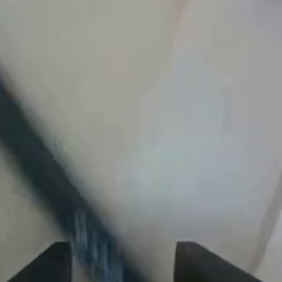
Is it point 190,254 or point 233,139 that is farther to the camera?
point 233,139

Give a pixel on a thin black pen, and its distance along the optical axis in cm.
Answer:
(35,160), 11.5 cm

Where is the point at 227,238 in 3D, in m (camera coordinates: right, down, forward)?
(0.022, 0.025, 0.127)

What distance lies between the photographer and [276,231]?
5.14 inches

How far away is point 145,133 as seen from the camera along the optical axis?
0.401ft

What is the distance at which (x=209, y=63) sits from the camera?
5.03 inches

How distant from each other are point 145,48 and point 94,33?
13 millimetres

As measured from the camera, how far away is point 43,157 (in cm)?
11.5

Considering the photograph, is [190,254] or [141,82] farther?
[141,82]

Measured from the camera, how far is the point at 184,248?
0.10m

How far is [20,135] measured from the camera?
4.49 inches

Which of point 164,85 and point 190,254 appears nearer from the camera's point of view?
point 190,254

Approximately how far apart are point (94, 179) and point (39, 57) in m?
0.03

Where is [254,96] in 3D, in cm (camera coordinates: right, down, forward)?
(2.9, -1.1, 13.1)

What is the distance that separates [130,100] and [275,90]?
0.127ft

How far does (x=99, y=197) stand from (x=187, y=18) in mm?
50

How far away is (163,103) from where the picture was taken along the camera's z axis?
4.88 inches

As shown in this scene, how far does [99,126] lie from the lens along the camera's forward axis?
119 millimetres
